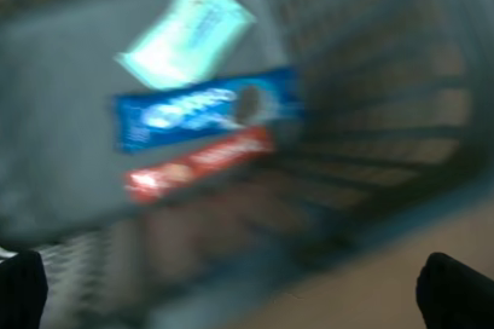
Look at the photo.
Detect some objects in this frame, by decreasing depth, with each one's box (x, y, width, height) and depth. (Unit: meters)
1. blue snack package: [115, 68, 187, 84], 0.418 m
2. red candy bar: [126, 127, 148, 76], 0.408 m

